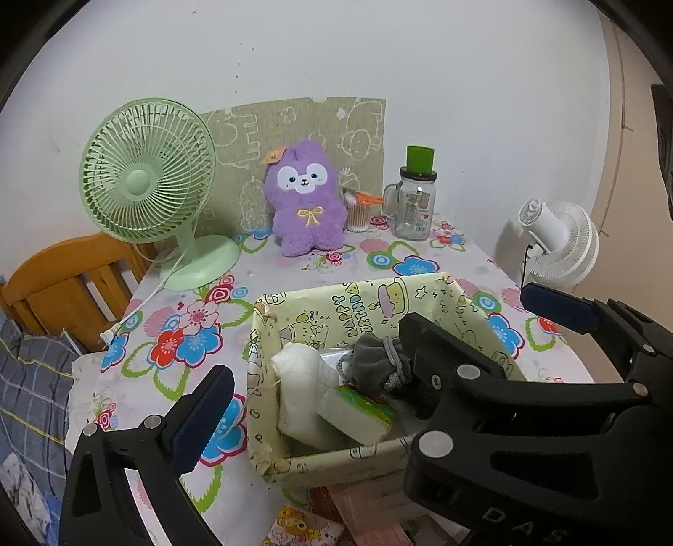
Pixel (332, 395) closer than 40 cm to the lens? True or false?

true

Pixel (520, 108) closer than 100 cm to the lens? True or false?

true

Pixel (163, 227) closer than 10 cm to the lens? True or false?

false

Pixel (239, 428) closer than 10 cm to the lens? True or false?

false

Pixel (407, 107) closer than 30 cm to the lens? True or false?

false

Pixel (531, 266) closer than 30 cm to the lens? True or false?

false

